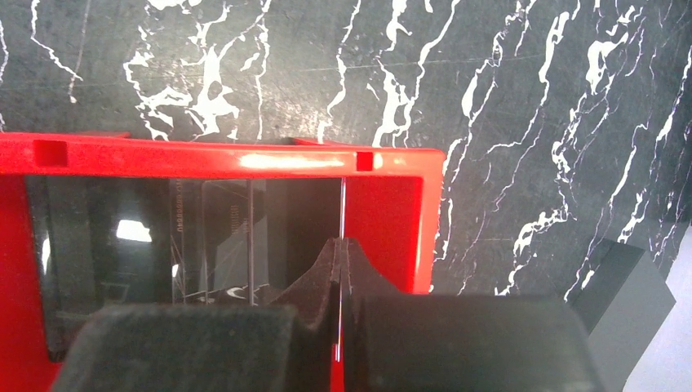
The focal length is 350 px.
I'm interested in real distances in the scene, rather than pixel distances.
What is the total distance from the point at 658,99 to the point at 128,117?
42.1 centimetres

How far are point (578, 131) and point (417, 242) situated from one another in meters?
0.227

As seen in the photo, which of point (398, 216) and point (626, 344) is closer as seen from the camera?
point (398, 216)

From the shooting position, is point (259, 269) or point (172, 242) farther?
point (259, 269)

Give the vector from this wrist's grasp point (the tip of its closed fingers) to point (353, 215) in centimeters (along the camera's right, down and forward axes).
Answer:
(0.6, -1.1, 4.4)

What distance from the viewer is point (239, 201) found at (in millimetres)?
187

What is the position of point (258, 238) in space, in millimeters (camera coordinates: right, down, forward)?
(-49, 22, 195)

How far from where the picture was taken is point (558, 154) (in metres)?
0.281

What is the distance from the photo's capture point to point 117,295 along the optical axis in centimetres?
17.2

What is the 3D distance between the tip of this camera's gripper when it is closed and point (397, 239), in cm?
2.4

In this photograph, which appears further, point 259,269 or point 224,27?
point 259,269

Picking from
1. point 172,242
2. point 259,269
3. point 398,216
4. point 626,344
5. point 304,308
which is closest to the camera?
point 304,308

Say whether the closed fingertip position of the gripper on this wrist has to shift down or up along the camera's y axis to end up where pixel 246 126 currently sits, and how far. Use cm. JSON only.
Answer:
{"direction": "up", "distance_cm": 5.6}

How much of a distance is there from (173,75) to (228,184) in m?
0.057

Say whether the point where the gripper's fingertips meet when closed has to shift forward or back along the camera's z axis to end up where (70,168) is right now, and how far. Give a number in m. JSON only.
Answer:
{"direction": "back", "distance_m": 0.057}

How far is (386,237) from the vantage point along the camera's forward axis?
162 mm

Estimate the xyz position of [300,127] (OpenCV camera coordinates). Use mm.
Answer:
(-25, -39, 193)

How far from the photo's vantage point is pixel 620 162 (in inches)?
12.48

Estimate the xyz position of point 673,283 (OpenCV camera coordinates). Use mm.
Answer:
(372, 96, 399)

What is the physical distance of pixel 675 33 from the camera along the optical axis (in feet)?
1.018

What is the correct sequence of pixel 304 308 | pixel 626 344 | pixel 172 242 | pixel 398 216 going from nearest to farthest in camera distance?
pixel 304 308 → pixel 398 216 → pixel 172 242 → pixel 626 344

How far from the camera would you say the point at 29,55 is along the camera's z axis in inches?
5.60

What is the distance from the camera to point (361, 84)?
202 millimetres

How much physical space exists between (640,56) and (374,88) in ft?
0.847

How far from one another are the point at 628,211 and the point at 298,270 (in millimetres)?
329

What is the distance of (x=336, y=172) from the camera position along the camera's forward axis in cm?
11.9

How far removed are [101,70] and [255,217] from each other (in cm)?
9.6
